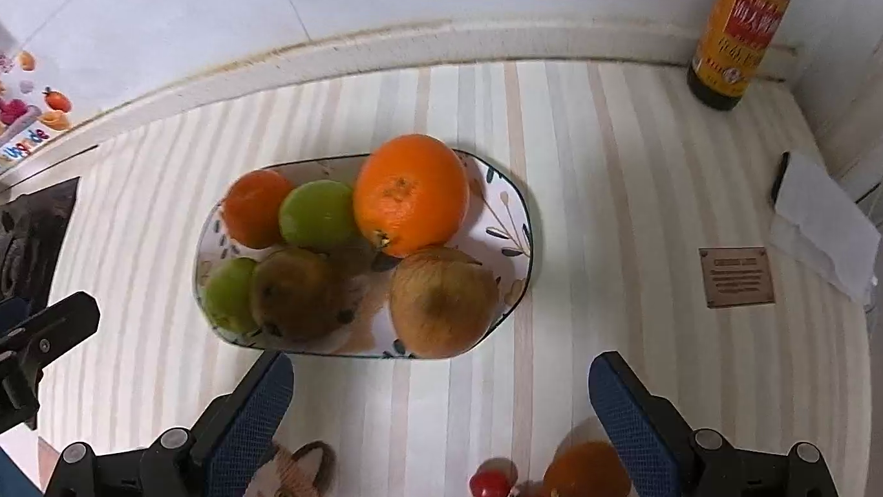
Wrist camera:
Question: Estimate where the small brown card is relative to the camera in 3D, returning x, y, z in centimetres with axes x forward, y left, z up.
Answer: (25.6, -24.0, -2.5)

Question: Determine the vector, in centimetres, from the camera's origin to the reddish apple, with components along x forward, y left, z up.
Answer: (20.8, -0.2, -2.9)

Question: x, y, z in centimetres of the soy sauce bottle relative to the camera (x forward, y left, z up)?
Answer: (21.4, -24.6, 18.3)

